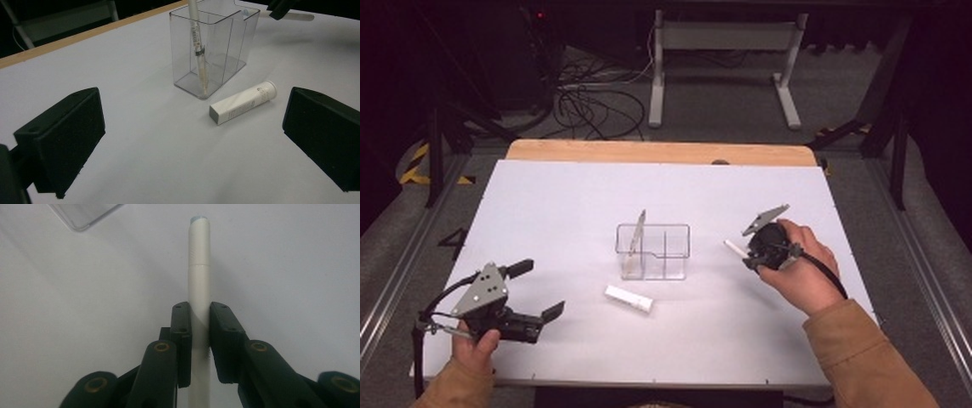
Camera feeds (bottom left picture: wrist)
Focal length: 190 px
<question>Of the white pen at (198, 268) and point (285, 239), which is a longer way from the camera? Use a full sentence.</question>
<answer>Comparing how far the white pen at (198, 268) and point (285, 239) are from the camera, the farther is point (285, 239).</answer>
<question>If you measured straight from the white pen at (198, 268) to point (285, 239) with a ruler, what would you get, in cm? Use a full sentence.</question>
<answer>distance from the white pen at (198, 268) to point (285, 239) is roughly 13.3 cm</answer>
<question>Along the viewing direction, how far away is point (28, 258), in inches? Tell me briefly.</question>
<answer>Measured from the camera, point (28, 258) is 5.6 in away.</answer>
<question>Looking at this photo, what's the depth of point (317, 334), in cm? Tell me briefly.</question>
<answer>The camera sees point (317, 334) at a depth of 16.7 cm.</answer>
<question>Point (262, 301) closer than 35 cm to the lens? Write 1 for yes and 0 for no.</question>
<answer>1</answer>
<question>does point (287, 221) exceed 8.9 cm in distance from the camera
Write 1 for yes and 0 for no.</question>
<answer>1</answer>
